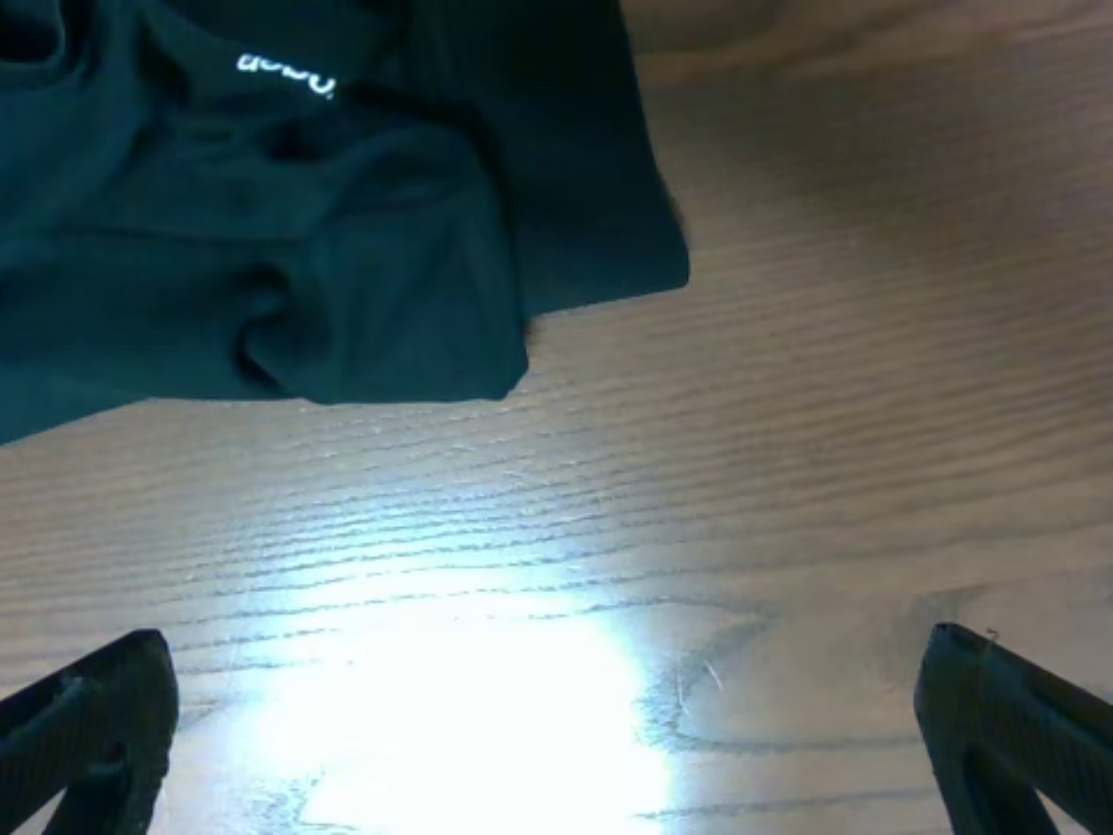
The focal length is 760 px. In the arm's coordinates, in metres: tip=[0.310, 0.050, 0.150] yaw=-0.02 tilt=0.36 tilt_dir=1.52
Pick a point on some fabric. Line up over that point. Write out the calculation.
Fabric: at (163, 198)
Where the gripper would land: (536, 483)
Error right in the image: about -0.118 m
Error up in the image: about 0.092 m
Image right, in the arm's axes = (cos(yaw), sin(yaw)) = (cos(-0.02), sin(-0.02)) = (1.000, -0.020)
Image up, in the arm's axes = (-sin(yaw), cos(yaw)) = (0.020, 1.000)
Move = error right * image right + error up * image up = -0.118 * (1.000, -0.020) + 0.092 * (0.020, 1.000) = (-0.116, 0.094) m
New position = tip + move = (0.310, 0.050) + (-0.116, 0.094) = (0.194, 0.144) m
Length of the move = sqrt((-0.116)^2 + 0.094^2) = 0.149 m
Already lined up (within 0.02 m)? 0.149 >= 0.02, so no
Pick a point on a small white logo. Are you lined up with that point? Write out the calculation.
Small white logo: at (251, 66)
Where the gripper would land: (536, 483)
Error right in the image: about -0.088 m
Error up in the image: about 0.130 m
Image right, in the arm's axes = (cos(yaw), sin(yaw)) = (cos(-0.02), sin(-0.02)) = (1.000, -0.020)
Image up, in the arm's axes = (-sin(yaw), cos(yaw)) = (0.020, 1.000)
Move = error right * image right + error up * image up = -0.088 * (1.000, -0.020) + 0.130 * (0.020, 1.000) = (-0.085, 0.132) m
New position = tip + move = (0.310, 0.050) + (-0.085, 0.132) = (0.225, 0.182) m
Length of the move = sqrt((-0.085)^2 + 0.132^2) = 0.157 m
Lined up (within 0.02 m)? 0.157 >= 0.02, so no
